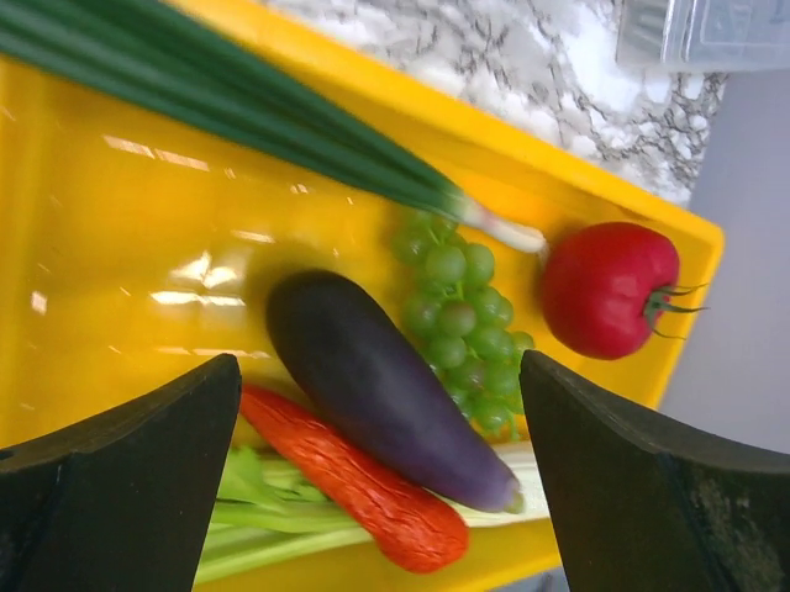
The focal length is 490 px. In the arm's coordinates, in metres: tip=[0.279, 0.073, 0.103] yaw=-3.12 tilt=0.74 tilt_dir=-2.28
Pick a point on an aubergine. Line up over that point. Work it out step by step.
Aubergine: at (338, 344)
Where the gripper would land: (312, 310)
Offset right in the image: about 0.008 m
Offset up in the image: about -0.014 m
Image right, in the arm's axes = (cos(yaw), sin(yaw)) = (cos(-3.12), sin(-3.12)) = (-1.000, -0.022)
Image up, in the arm's axes = (-sin(yaw), cos(yaw)) = (0.022, -1.000)
Move = offset right * image right + offset up * image up = 0.008 * (-1.000, -0.022) + (-0.014) * (0.022, -1.000) = (-0.008, 0.014) m
New position = tip + move = (0.279, 0.073) + (-0.008, 0.014) = (0.271, 0.087) m
Length of the move = sqrt((-0.008)^2 + 0.014^2) = 0.016 m
Lined up already (within 0.02 m)? 0.016 < 0.02, so yes
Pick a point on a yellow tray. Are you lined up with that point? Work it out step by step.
Yellow tray: at (149, 228)
Where the gripper would land: (312, 310)
Offset right in the image: about -0.050 m
Offset up in the image: about 0.033 m
Image right, in the arm's axes = (cos(yaw), sin(yaw)) = (cos(-3.12), sin(-3.12)) = (-1.000, -0.022)
Image up, in the arm's axes = (-sin(yaw), cos(yaw)) = (0.022, -1.000)
Move = offset right * image right + offset up * image up = -0.050 * (-1.000, -0.022) + 0.033 * (0.022, -1.000) = (0.051, -0.032) m
New position = tip + move = (0.279, 0.073) + (0.051, -0.032) = (0.330, 0.041) m
Length of the move = sqrt(0.051^2 + (-0.032)^2) = 0.060 m
Lined up (within 0.02 m)? 0.060 >= 0.02, so no
